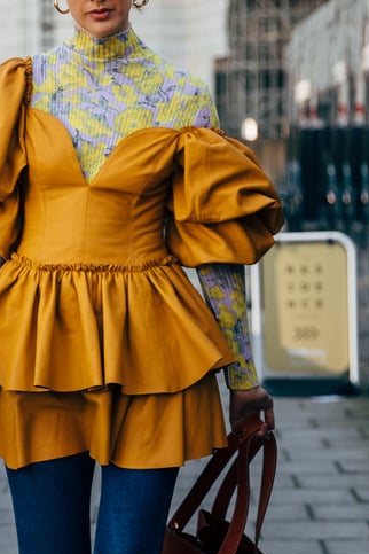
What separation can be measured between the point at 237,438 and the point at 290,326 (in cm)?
547

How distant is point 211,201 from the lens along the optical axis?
2.77 metres

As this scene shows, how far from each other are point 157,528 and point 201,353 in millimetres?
343

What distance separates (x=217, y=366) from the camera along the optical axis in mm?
2726

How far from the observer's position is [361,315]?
8617mm

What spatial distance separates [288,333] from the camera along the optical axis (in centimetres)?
834

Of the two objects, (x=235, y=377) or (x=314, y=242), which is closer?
(x=235, y=377)

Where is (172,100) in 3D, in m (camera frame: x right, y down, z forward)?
(-0.02, -0.33, 2.81)

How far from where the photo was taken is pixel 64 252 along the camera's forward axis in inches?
108

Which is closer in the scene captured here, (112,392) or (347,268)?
(112,392)

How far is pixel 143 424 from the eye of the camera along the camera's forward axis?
272 cm

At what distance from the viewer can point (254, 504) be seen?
5.73m

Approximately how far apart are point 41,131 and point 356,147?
7163 millimetres

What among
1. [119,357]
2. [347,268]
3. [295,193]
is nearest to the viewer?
[119,357]

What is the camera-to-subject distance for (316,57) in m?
13.4

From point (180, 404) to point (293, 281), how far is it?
572 centimetres

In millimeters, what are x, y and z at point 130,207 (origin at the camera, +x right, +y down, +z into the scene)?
(-101, -130, 2757)

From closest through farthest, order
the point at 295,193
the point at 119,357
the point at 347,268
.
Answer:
1. the point at 119,357
2. the point at 347,268
3. the point at 295,193

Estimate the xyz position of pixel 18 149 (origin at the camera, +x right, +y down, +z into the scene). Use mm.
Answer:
(-311, -239, 2782)

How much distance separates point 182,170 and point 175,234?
13cm

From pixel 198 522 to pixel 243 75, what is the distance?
47.4m

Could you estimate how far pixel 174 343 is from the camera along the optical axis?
2.72m
